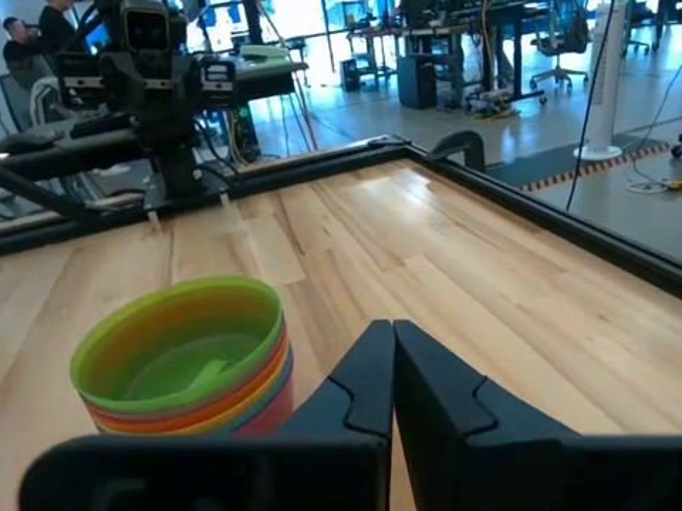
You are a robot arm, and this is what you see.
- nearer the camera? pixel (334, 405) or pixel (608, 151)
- pixel (334, 405)
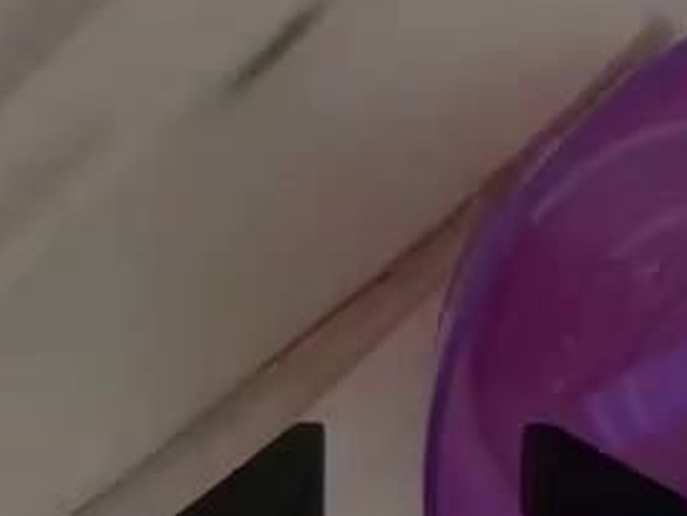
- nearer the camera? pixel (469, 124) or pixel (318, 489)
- pixel (318, 489)
